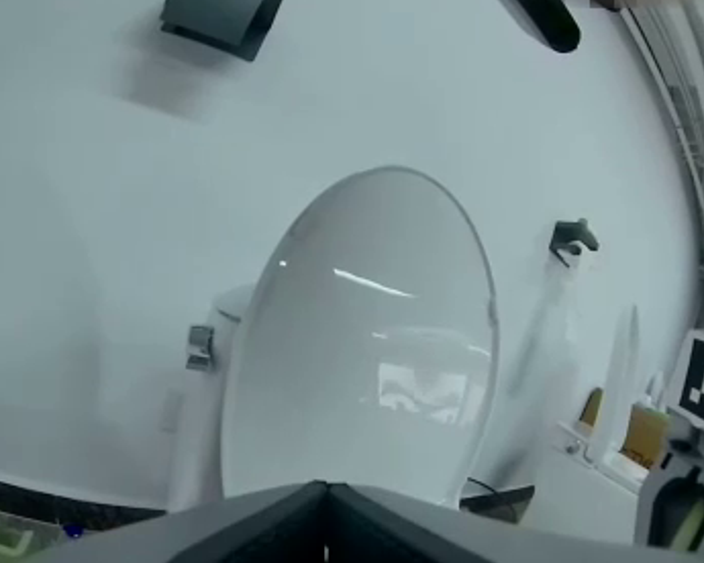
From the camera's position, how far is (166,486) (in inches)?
18.44

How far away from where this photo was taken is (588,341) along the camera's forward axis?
1.211m

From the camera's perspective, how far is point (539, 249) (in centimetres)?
91.8

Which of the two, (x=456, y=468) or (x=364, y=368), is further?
(x=456, y=468)

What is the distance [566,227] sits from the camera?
3.006ft

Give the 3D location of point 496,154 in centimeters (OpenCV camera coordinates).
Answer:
(38.1, -34.3, 77.9)

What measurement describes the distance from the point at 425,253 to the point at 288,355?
0.198 meters

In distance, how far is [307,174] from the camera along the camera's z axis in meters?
0.556

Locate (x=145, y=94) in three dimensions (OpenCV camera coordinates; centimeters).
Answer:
(-32.4, -32.3, 41.7)

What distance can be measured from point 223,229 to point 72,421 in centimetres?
45.2

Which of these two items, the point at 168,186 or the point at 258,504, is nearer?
the point at 258,504

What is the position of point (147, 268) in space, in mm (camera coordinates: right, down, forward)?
(-332, -32, 445)

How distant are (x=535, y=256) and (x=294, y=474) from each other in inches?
37.18

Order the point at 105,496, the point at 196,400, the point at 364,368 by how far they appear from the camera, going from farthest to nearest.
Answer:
the point at 105,496 → the point at 364,368 → the point at 196,400

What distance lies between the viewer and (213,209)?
487 mm

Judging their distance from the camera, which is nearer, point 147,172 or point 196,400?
point 196,400

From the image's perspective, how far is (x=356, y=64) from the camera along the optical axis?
0.577 metres

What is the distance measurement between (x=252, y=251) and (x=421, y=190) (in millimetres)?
305

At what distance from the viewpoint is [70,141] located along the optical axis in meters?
0.368

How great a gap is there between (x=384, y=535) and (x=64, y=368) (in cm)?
59.8

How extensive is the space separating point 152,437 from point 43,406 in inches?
8.42

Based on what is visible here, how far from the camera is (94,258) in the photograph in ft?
1.322

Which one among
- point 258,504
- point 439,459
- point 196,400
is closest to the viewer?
point 258,504
